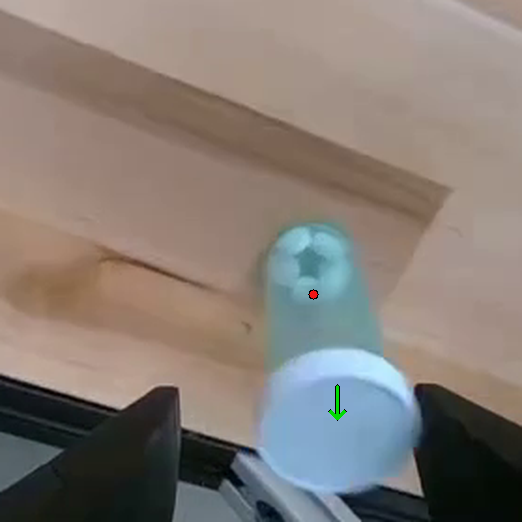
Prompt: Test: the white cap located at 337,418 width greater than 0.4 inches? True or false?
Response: true

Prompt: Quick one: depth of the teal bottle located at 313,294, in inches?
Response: 5.0 inches

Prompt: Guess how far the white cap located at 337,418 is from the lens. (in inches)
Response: 3.8 inches

